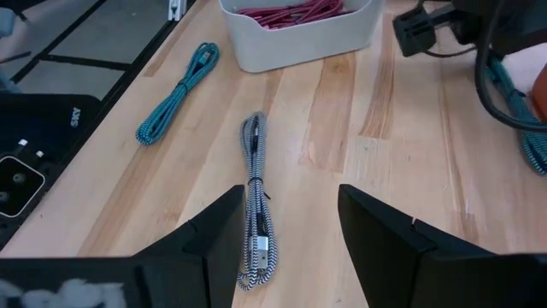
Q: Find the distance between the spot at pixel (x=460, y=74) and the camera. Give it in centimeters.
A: Roughly 32.4 cm
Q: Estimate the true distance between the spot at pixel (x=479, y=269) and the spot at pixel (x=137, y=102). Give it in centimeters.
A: Roughly 35.6 cm
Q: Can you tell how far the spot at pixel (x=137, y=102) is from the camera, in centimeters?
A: Roughly 33.2 cm
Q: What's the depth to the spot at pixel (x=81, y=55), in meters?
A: Roughly 1.775 m
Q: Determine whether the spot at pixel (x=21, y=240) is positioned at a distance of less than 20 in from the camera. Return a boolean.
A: True
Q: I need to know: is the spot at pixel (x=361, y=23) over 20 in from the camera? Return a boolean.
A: False
